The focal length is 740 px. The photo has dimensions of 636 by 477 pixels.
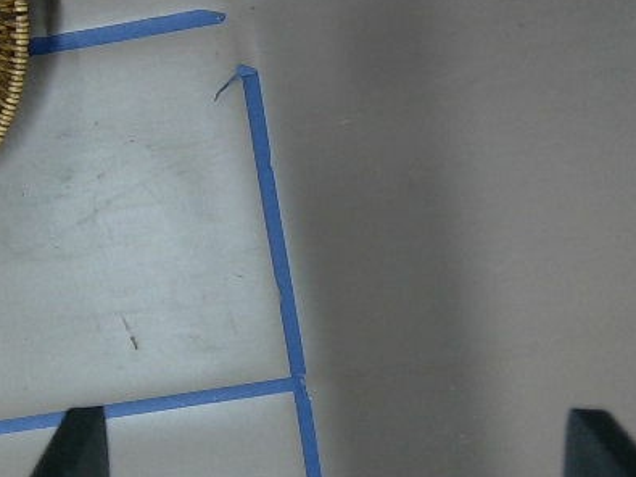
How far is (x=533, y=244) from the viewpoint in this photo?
18.44 inches

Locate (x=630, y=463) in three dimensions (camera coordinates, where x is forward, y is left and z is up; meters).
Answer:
(0.130, -0.051, -0.037)

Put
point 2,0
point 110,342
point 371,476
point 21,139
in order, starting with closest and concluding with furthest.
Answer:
1. point 2,0
2. point 21,139
3. point 110,342
4. point 371,476

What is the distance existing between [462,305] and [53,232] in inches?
10.07

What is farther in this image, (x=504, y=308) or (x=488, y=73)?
(x=504, y=308)

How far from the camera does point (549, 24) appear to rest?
433 mm

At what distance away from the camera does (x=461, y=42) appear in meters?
0.432

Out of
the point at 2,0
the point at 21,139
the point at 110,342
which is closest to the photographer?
the point at 2,0

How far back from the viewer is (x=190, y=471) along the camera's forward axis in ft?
1.618

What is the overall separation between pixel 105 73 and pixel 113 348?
0.172 meters

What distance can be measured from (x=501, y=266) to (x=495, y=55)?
0.129 m

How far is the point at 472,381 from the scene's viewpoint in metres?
0.490

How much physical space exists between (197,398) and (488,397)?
0.186 meters

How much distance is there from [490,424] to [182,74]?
29.5cm

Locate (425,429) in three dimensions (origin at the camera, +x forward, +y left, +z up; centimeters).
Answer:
(49.7, -6.9, -12.2)

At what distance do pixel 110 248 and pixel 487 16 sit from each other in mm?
262

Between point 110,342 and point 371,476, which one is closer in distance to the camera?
point 110,342

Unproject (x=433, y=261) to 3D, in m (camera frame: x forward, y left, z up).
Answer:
(0.466, -0.071, -0.014)

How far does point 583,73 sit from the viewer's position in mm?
442

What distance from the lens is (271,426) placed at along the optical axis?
0.488 metres

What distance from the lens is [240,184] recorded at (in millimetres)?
444

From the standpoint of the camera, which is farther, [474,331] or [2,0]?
[474,331]

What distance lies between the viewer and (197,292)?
1.510 feet
